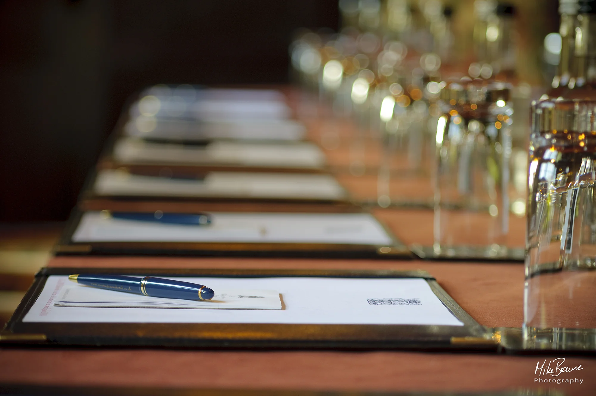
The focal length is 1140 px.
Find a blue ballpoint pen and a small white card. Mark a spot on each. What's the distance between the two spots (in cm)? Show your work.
Blue ballpoint pen: at (146, 285), depth ~ 105.3 cm
Small white card: at (159, 302), depth ~ 104.2 cm
Offset in the image plane ~ 2.0 cm
Depth offset = 105.3 - 104.2 = 1.1 cm
Distance = sqrt(offset in the image plane**2 + depth offset**2) = sqrt(2.0**2 + 1.1**2) = 2.3 cm
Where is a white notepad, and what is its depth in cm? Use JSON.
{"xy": [290, 292], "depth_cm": 109.9}
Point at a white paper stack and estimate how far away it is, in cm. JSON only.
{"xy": [239, 228], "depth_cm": 142.2}
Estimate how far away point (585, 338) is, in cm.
100.4
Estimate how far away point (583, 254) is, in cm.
102.7
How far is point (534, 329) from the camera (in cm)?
101.6
